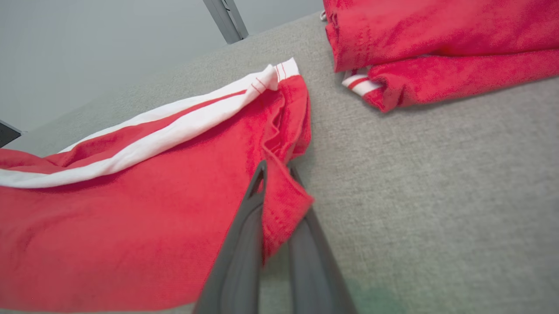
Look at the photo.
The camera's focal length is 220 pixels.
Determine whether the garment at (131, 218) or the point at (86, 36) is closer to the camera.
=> The garment at (131, 218).
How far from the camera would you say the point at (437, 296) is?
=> Roughly 77 millimeters.
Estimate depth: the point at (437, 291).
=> Roughly 78 millimeters.
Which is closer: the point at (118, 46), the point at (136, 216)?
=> The point at (136, 216).
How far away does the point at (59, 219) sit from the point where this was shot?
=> Roughly 131 millimeters.
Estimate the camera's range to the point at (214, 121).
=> Roughly 140 millimeters.
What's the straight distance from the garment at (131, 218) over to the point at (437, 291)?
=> Roughly 154 millimeters.
